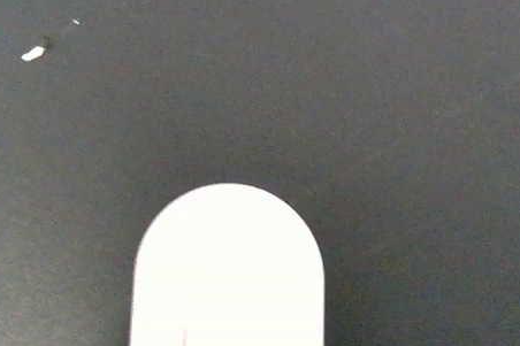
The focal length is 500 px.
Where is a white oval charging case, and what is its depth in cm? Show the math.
Position in the image: (228, 291)
Edges: (132, 312), (323, 312)
Size in the image = 323 − 132 = 191 px
Real size ≈ 4.0 cm
Depth = focal length × real size / size in the image = 500 × 4.0 / 191 = 10.5 cm
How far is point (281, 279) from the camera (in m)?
0.104
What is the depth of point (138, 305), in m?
0.105
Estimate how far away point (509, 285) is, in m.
0.115
